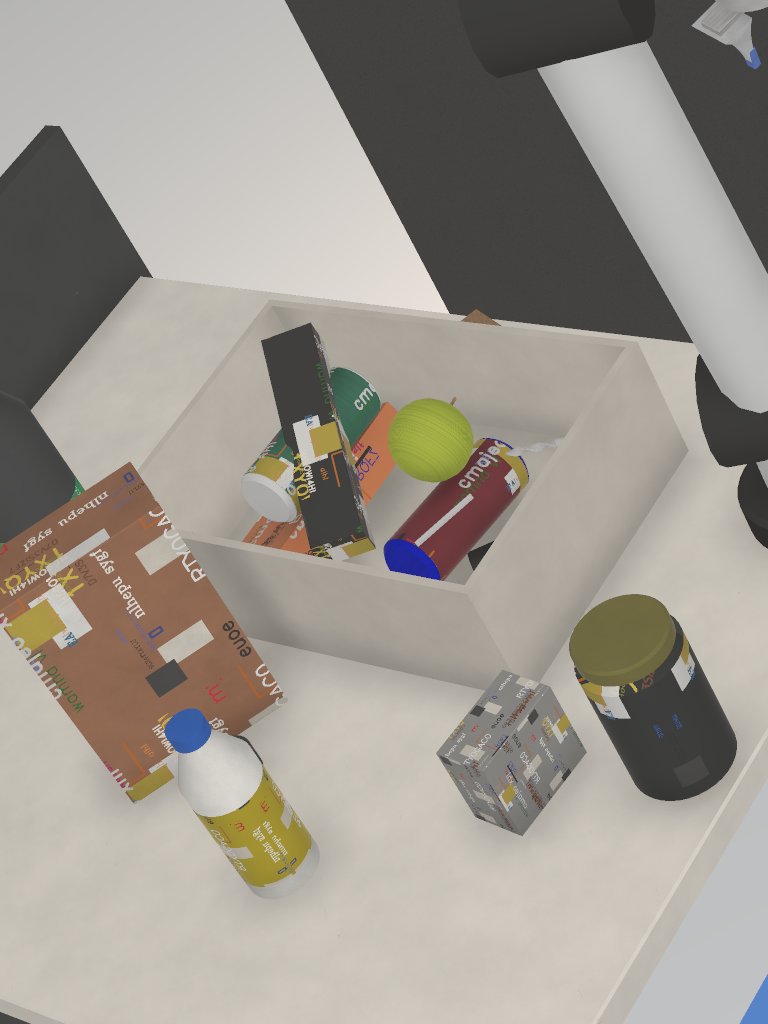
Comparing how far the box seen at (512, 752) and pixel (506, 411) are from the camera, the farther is pixel (506, 411).
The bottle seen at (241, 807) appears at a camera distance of 6 feet.
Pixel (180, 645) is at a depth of 7 feet.
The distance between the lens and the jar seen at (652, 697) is 6 feet.
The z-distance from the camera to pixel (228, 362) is 7 feet.
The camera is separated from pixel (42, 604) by 6 feet.
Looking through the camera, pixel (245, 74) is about 14 feet away.
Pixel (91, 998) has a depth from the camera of 6 feet.
